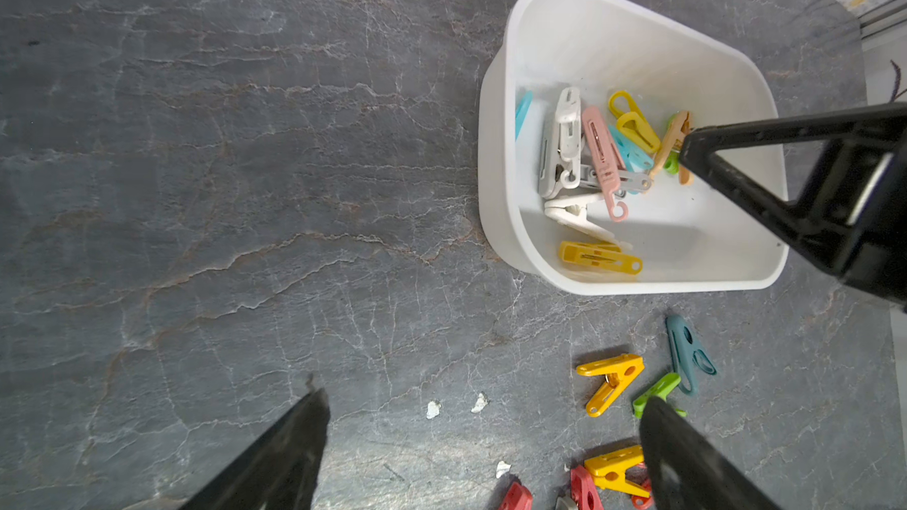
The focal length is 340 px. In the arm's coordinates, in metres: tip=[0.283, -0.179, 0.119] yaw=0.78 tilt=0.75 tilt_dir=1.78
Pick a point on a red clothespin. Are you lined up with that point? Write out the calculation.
Red clothespin: at (518, 501)
Where the gripper would land if lowered straight down: (394, 338)
Error right in the picture ≈ 0.073 m
Error up in the picture ≈ -0.090 m
Picture right, in the arm's axes = (cos(yaw), sin(yaw)) = (cos(0.78), sin(0.78)) = (0.711, 0.703)
Picture up, in the arm's axes = (-sin(yaw), cos(yaw)) = (-0.703, 0.711)
Move = error right × picture right + error up × picture up = 0.073 × (0.711, 0.703) + (-0.090) × (-0.703, 0.711) = (0.115, -0.013) m
New position = tip + move = (0.283, -0.179) + (0.115, -0.013) = (0.398, -0.192) m
Distance to move = √(0.115² + (-0.013)²) = 0.116 m
Lined up (within 0.02 m)? 0.116 ≥ 0.02, so no
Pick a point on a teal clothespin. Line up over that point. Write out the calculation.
Teal clothespin: at (683, 341)
Where the gripper would land if lowered straight down: (394, 338)
Error right in the picture ≈ 0.221 m
Error up in the picture ≈ -0.016 m
Picture right, in the arm's axes = (cos(yaw), sin(yaw)) = (cos(0.78), sin(0.78)) = (0.711, 0.703)
Picture up, in the arm's axes = (-sin(yaw), cos(yaw)) = (-0.703, 0.711)
Move = error right × picture right + error up × picture up = 0.221 × (0.711, 0.703) + (-0.016) × (-0.703, 0.711) = (0.168, 0.144) m
New position = tip + move = (0.283, -0.179) + (0.168, 0.144) = (0.451, -0.035) m
Distance to move = √(0.168² + 0.144²) = 0.221 m
Lined up to begin with (within 0.02 m)? 0.221 ≥ 0.02, so no
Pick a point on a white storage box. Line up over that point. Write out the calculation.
White storage box: at (582, 39)
Where the gripper would land if lowered straight down: (394, 338)
Error right in the picture ≈ 0.109 m
Error up in the picture ≈ 0.179 m
Picture right, in the arm's axes = (cos(yaw), sin(yaw)) = (cos(0.78), sin(0.78)) = (0.711, 0.703)
Picture up, in the arm's axes = (-sin(yaw), cos(yaw)) = (-0.703, 0.711)
Move = error right × picture right + error up × picture up = 0.109 × (0.711, 0.703) + 0.179 × (-0.703, 0.711) = (-0.048, 0.204) m
New position = tip + move = (0.283, -0.179) + (-0.048, 0.204) = (0.235, 0.025) m
Distance to move = √((-0.048)² + 0.204²) = 0.210 m
Lined up to begin with (within 0.02 m)? 0.210 ≥ 0.02, so no
